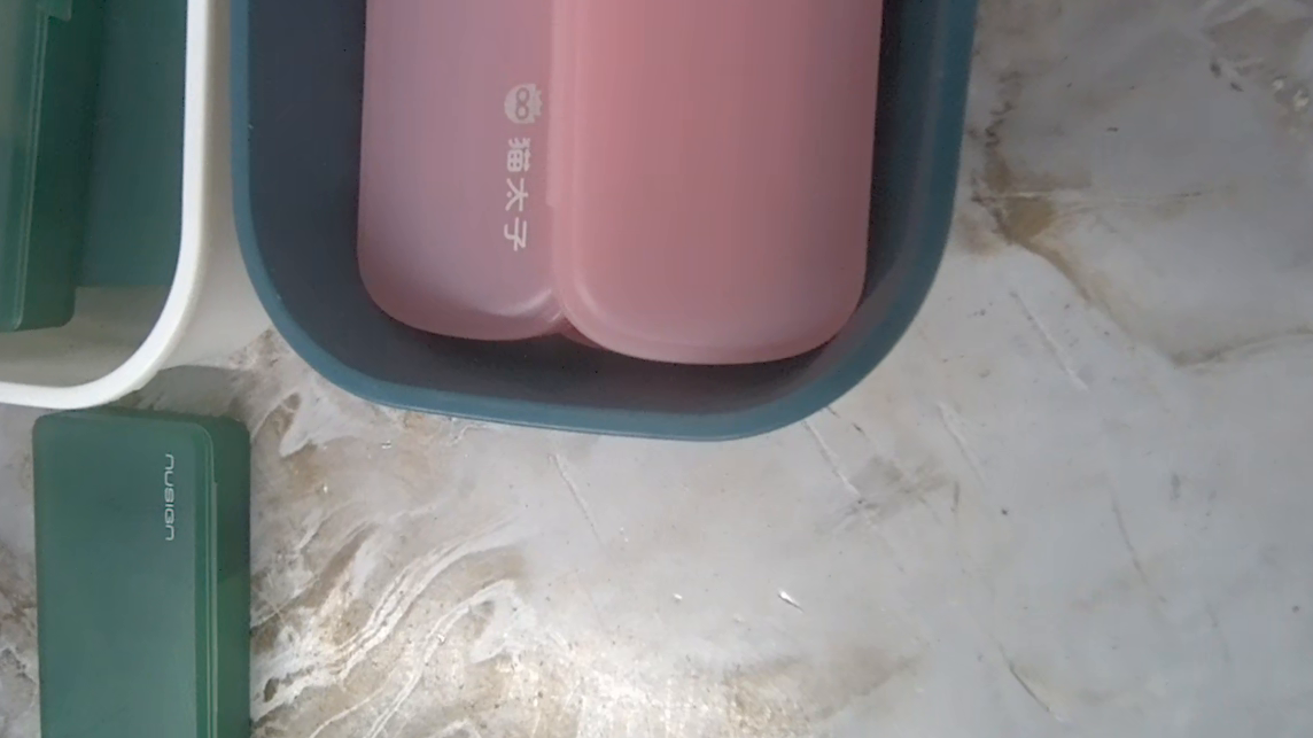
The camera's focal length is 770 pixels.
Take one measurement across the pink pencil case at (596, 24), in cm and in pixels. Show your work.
Actual span ≈ 13.2 cm
Endpoints: (366, 19), (879, 32)
Span in pixels = sqrt((879 - 366)^2 + (32 - 19)^2) = 513 px
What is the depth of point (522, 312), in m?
0.20
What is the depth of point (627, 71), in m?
0.17
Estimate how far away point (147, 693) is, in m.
0.26
